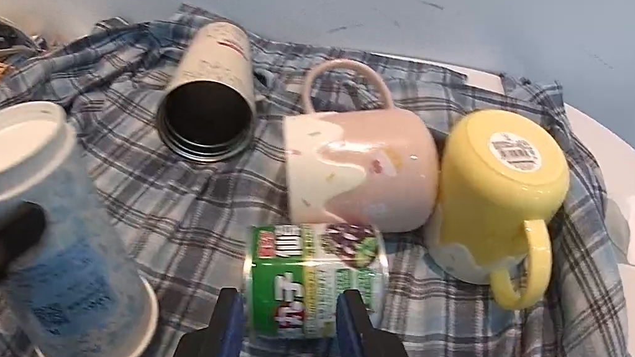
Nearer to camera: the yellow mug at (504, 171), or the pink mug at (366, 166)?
The yellow mug
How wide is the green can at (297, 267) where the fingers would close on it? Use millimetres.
72 millimetres
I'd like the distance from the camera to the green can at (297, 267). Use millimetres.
186 millimetres
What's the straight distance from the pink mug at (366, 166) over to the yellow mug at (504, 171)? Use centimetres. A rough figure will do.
8 centimetres
